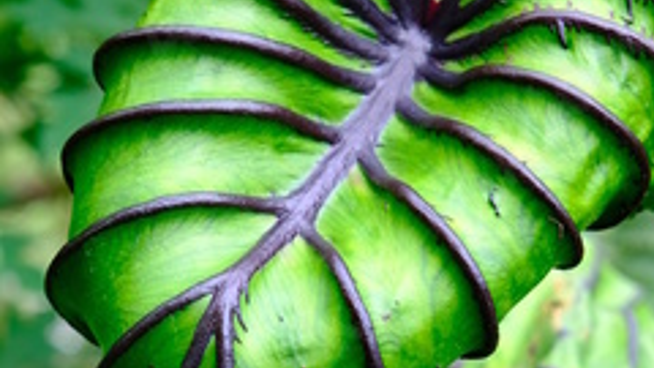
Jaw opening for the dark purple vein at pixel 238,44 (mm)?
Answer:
~5 mm
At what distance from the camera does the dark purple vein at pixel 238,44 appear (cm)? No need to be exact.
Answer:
~58 cm
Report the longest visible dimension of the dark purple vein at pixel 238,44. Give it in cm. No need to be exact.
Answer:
~8 cm
